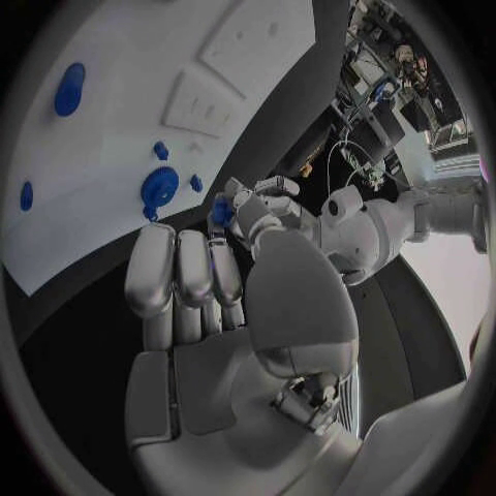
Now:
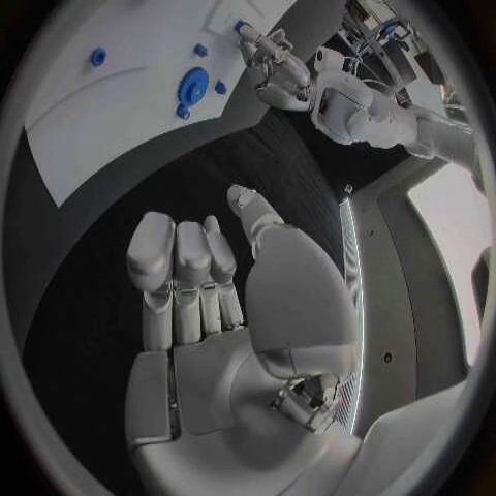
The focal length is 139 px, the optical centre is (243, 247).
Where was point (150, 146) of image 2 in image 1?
[119, 241]
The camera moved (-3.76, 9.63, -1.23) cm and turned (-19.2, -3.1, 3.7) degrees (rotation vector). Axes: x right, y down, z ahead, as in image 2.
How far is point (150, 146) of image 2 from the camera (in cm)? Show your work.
Same point in image 1: (119, 241)
Lens distortion: too large to triangulate
Depth by eye ≈ 20.1 cm
